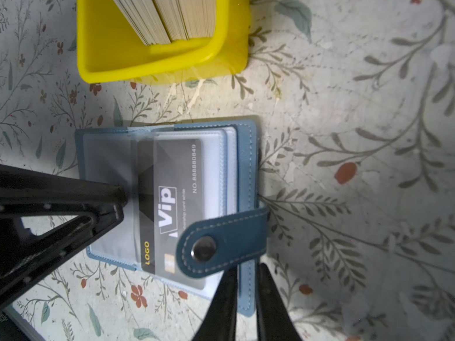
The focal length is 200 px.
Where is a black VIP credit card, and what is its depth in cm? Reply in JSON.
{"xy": [168, 160], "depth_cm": 11.4}
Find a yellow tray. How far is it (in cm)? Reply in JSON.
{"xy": [114, 56], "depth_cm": 11.7}
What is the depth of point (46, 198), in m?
0.099
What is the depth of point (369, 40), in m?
0.088
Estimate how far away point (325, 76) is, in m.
0.095
